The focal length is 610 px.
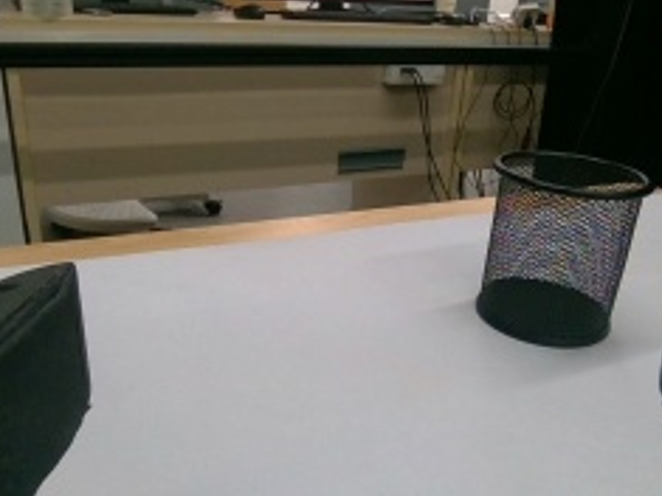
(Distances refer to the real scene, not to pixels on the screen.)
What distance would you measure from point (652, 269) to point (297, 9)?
1.558m

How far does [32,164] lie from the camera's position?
1361mm

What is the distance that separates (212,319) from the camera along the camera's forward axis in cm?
37.3

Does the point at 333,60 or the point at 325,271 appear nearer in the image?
the point at 325,271

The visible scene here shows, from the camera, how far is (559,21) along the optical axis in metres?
1.494

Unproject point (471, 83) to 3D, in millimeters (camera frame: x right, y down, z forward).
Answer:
(397, -466, 1742)

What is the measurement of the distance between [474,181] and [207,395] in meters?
1.705

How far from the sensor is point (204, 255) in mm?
463

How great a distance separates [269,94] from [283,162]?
0.184 m

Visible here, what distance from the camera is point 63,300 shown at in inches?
3.25

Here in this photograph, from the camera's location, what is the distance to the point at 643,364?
355mm

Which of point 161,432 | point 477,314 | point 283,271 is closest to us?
point 161,432

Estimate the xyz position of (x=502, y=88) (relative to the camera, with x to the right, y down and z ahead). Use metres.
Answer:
(0.498, -0.463, 1.794)

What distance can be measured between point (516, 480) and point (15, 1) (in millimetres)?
1538

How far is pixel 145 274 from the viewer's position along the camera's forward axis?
425 mm

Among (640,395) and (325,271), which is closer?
(640,395)

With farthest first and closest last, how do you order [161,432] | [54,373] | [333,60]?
[333,60]
[161,432]
[54,373]

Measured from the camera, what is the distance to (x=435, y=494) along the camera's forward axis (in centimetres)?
25.0

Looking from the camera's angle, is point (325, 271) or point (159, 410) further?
point (325, 271)

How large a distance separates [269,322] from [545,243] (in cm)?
16.7

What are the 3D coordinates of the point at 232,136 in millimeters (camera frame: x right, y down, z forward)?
(-249, -280, 1531)

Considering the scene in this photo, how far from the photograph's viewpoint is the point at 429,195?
1.851 m

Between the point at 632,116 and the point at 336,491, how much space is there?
1.553 m
